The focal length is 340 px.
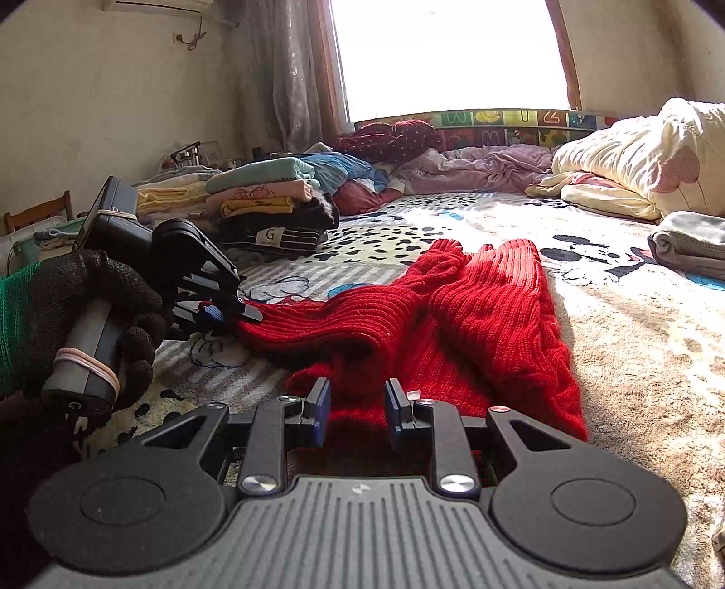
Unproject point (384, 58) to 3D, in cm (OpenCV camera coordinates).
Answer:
(15.0, -144.6, 158.7)

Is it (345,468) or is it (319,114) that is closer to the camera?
(345,468)

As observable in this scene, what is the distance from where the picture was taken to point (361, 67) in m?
1.673

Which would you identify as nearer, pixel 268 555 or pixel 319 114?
pixel 268 555

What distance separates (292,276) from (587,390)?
15.23 inches

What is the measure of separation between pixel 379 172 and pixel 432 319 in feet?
3.729

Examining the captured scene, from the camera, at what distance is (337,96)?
1807 millimetres

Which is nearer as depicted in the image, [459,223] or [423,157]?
[459,223]

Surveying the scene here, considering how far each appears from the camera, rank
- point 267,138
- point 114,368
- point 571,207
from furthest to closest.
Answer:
point 267,138 → point 571,207 → point 114,368

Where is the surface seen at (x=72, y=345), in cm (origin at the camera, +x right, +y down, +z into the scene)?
(-14.5, 2.0, 12.4)

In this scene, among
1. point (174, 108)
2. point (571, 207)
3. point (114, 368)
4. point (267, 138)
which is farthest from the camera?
point (267, 138)

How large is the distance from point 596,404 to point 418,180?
128.5cm

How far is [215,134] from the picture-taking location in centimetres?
192.8

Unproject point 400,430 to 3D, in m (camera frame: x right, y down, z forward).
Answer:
(0.012, 0.035, 0.091)

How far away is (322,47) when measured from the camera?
1652 mm

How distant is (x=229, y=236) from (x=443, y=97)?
1570 millimetres

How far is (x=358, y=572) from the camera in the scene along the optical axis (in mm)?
37

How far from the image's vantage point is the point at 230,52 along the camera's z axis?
1863 millimetres

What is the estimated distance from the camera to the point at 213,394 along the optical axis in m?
0.235

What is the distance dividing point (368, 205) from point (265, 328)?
84.0 cm

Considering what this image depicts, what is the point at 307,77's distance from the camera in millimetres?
1731

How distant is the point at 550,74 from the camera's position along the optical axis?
1.221m

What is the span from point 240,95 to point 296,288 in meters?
2.298
